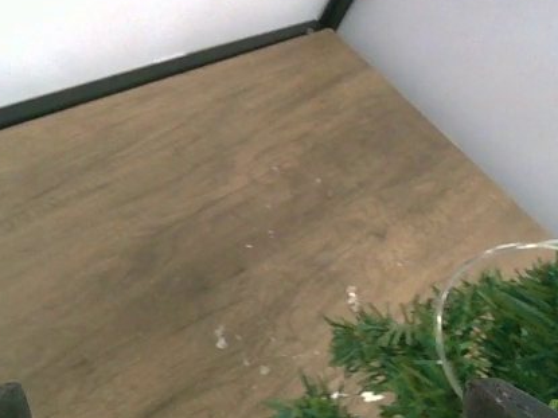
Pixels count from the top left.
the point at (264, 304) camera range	497mm
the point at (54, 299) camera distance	417mm
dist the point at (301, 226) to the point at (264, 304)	112mm
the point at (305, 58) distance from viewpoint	771mm
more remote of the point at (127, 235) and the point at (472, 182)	the point at (472, 182)
